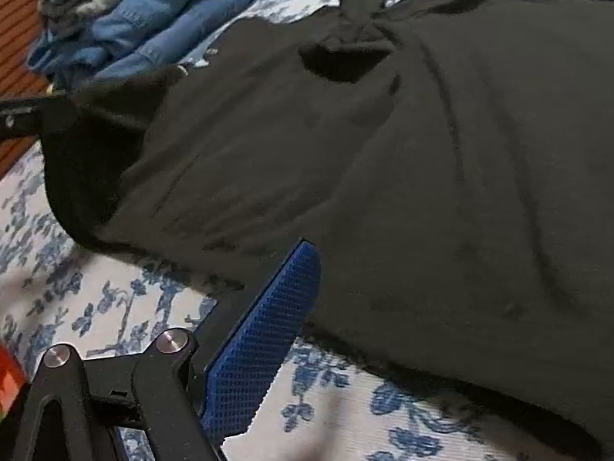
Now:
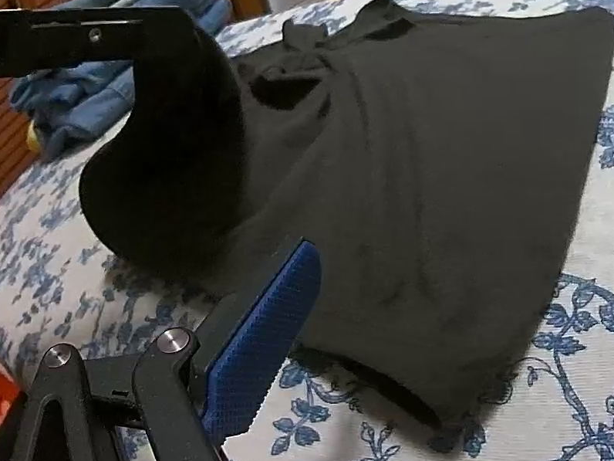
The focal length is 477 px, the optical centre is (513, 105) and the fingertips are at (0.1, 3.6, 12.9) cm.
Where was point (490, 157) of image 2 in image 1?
[601, 146]
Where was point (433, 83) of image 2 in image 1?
[519, 62]
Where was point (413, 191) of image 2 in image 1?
[516, 182]
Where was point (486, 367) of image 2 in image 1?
out of view
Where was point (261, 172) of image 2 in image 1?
[325, 153]
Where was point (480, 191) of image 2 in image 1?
[597, 185]
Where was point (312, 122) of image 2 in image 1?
[382, 98]
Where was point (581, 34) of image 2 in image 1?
out of view
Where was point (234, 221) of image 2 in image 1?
[296, 208]
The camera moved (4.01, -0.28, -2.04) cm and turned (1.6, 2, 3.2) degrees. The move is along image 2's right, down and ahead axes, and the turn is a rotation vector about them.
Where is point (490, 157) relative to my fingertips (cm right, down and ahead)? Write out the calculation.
Same point in image 1: (601, 146)
Lens distortion: small
With the camera's turn undone = (601, 146) rotated by (-1.6, -2, -3.2) degrees = (587, 155)
Shift in x = 587 - 490 = 97 px
Pixels from centre = 587 - 513 = 74 px
Depth = (focal length · move right - pixels from centre · move ahead) / shift = (477 · 4.01 - 74 · (-2.04)) / 97 = (1912.77 - (-150.96)) / 97 = 2063.73 / 97 = 21.3 cm
Right of the camera = (x - centre x) · depth / focal length = (490 - 513) · 21.3 / 477 = -1.0 cm
Down from the camera = (y - centre y) · depth / focal length = (157 - 105) · 21.3 / 477 = 2.3 cm
From the fingertips = (right, down, depth) - fingertips = (-1.0, 2.3, 21.3) - (0.1, 3.6, 12.9) = (-1.1, -1.3, 8.4) cm
Between the fingers? no
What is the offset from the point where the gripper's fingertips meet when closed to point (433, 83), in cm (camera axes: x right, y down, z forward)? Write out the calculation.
Same point in image 1: (519, 62)
Lens distortion: small
With the camera's turn undone = (519, 62) rotated by (-1.6, -2, -3.2) degrees = (500, 76)
Shift in x = 500 - 433 = 67 px
Pixels from centre = 500 - 513 = -13 px
Depth = (focal length · move right - pixels from centre · move ahead) / shift = (477 · 4.01 - (-13) · (-2.04)) / 67 = (1912.77 - 26.52) / 67 = 1886.25 / 67 = 28.2 cm
Right of the camera = (x - centre x) · depth / focal length = (433 - 513) · 28.2 / 477 = -4.7 cm
Down from the camera = (y - centre y) · depth / focal length = (83 - 105) · 28.2 / 477 = -1.3 cm
From the fingertips = (right, down, depth) - fingertips = (-4.7, -1.3, 28.2) - (0.1, 3.6, 12.9) = (-4.8, -4.9, 15.3) cm
Between the fingers? no
